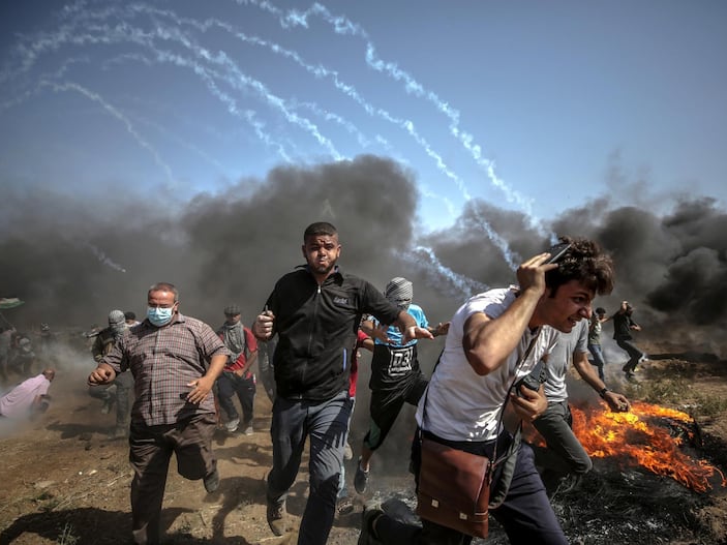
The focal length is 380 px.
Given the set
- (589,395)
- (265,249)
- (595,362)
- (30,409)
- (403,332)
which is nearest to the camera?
(403,332)

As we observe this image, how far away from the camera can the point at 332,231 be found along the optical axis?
318 cm

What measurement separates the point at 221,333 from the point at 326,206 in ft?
57.4

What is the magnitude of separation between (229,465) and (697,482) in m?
5.90

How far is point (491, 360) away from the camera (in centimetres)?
153

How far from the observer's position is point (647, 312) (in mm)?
19121

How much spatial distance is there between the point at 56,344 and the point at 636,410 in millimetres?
18724

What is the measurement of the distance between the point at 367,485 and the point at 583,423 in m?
3.23

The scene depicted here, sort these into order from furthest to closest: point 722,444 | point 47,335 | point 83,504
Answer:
1. point 47,335
2. point 722,444
3. point 83,504

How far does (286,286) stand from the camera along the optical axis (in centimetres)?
319

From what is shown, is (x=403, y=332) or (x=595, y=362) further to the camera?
(x=595, y=362)

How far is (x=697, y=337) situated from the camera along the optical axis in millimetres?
16092

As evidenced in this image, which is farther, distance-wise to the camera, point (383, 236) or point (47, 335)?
point (383, 236)

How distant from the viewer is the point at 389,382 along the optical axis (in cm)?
415

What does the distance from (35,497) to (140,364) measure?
3010 millimetres

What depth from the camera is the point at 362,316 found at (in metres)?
3.51

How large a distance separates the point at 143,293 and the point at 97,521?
21.8 metres

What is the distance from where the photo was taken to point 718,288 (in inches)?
679

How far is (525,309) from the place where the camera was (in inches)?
62.8

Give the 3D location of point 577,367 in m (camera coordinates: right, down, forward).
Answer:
(2.02, 0.90, 3.51)

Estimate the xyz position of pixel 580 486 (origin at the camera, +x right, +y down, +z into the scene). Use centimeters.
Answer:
(251, 248, 430)

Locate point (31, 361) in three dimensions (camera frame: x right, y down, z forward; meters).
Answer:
(-11.47, 3.08, 13.32)

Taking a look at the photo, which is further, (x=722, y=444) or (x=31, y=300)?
(x=31, y=300)
